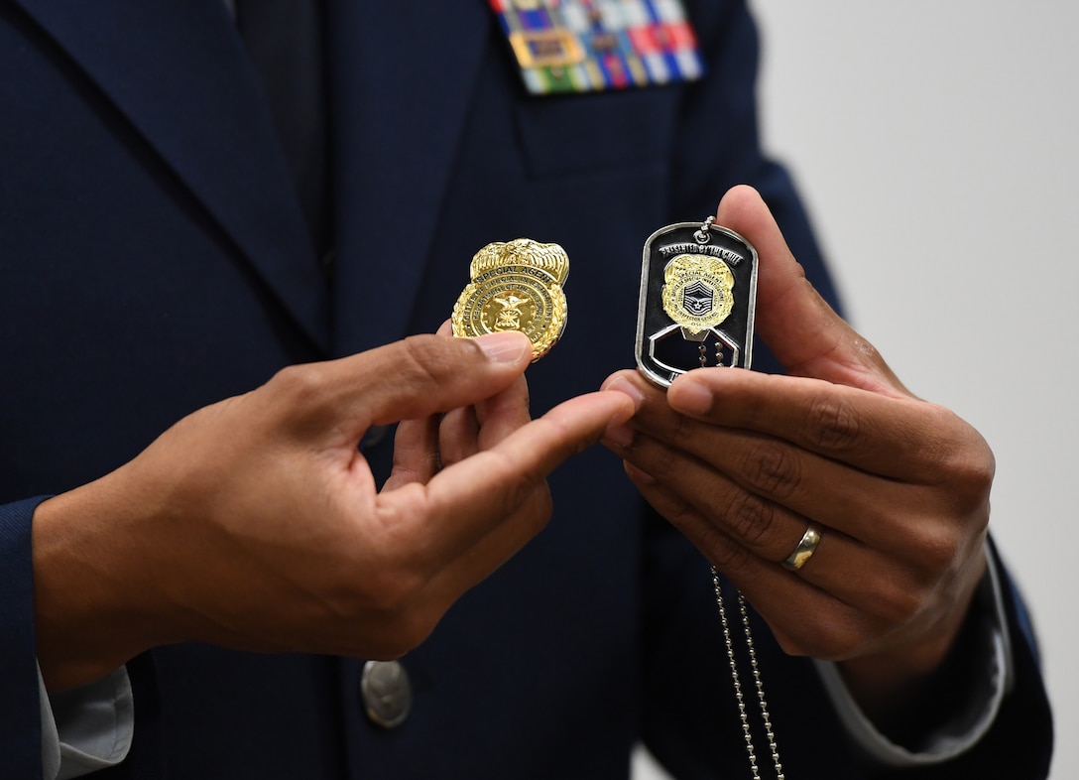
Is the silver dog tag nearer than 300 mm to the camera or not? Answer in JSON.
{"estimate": false}
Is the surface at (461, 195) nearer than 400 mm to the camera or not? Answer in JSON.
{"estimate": false}
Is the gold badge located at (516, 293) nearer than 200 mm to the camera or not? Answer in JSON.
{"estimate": false}
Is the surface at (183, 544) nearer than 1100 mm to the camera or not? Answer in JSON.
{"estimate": true}
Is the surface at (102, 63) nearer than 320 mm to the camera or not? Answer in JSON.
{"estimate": false}
